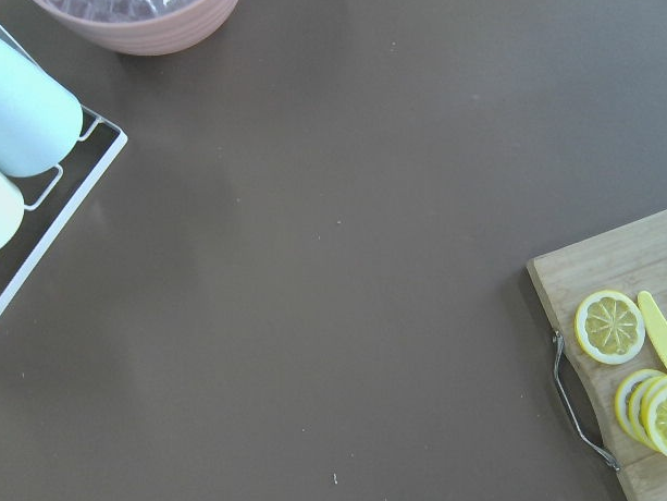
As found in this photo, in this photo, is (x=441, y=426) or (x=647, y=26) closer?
(x=441, y=426)

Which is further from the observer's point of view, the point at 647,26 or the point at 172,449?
the point at 647,26

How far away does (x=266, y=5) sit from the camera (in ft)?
1.613

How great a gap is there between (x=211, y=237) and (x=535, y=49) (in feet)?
1.171

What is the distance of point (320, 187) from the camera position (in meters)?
0.453

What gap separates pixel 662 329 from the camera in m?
0.411

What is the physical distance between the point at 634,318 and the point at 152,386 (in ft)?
1.306

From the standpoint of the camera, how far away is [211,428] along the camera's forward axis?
40.6 centimetres

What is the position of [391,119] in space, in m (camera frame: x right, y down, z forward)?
(0.053, -0.122, 0.469)

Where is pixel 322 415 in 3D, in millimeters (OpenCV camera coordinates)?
(-9, 134, 410)

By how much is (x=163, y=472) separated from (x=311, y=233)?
0.740 feet

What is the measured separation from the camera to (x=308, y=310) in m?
0.429

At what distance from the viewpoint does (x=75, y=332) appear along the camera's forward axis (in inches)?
16.53

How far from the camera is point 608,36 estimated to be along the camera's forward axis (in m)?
0.495

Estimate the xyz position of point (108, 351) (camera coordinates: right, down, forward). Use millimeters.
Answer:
(-185, 83, 417)

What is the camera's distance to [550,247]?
0.447 m

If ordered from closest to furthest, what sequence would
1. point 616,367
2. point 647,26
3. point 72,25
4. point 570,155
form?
point 72,25 → point 616,367 → point 570,155 → point 647,26

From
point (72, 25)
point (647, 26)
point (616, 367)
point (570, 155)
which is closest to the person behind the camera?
point (72, 25)

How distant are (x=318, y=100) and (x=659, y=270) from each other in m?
0.334

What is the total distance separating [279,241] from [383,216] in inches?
3.73

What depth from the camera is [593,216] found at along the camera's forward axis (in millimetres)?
454

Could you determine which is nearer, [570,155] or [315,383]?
[315,383]

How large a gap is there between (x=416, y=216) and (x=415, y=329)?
3.93 inches
